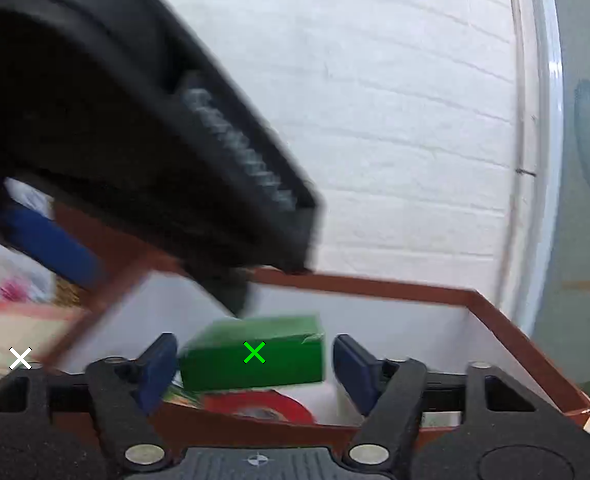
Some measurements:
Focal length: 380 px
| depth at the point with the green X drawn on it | 11.8 cm |
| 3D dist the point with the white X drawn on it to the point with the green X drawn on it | 31.0 cm |
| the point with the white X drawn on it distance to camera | 28.6 cm |
